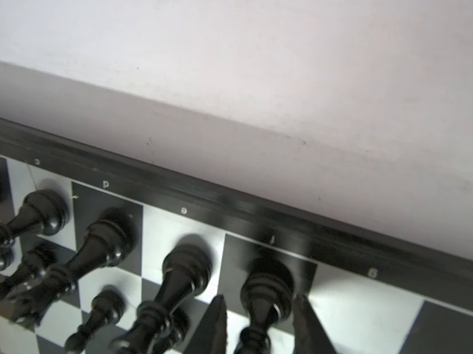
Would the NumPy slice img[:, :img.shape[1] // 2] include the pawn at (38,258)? Yes
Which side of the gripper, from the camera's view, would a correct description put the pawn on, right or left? Left
